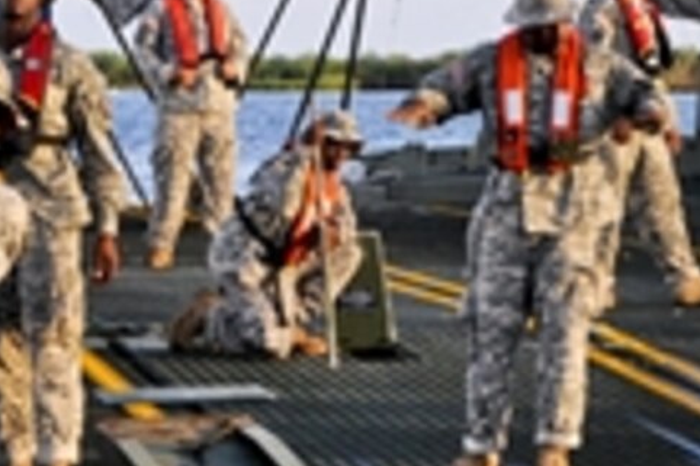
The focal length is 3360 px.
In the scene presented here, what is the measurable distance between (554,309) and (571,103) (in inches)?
30.6

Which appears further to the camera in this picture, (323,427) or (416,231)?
(416,231)

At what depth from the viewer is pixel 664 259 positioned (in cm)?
1776

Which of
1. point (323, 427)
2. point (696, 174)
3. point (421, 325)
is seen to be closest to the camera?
point (323, 427)

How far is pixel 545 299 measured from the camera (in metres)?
12.6

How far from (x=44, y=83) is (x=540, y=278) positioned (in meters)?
2.09

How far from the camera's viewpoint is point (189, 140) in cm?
1927

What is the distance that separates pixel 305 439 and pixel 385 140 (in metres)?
56.7

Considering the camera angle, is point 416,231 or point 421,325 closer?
point 421,325

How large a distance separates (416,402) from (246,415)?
3.39 feet

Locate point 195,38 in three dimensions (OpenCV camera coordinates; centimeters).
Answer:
(-89, -111, 1922)

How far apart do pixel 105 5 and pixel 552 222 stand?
31.7 ft

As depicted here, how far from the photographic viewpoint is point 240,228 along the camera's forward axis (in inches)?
609

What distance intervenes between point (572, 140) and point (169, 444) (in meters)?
1.95

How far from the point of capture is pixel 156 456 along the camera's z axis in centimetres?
1279

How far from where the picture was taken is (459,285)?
19.4 meters

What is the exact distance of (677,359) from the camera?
52.7 ft

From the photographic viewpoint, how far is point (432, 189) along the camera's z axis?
28.6 m

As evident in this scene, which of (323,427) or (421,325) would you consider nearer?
(323,427)

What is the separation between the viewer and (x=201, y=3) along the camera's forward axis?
19.4 metres

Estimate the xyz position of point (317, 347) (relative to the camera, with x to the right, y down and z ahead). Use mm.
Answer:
(-154, 539, 15797)

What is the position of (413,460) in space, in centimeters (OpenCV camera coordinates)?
(25, 92, 1351)

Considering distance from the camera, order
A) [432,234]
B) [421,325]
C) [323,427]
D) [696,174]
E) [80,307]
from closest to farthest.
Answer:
[80,307] < [323,427] < [421,325] < [432,234] < [696,174]
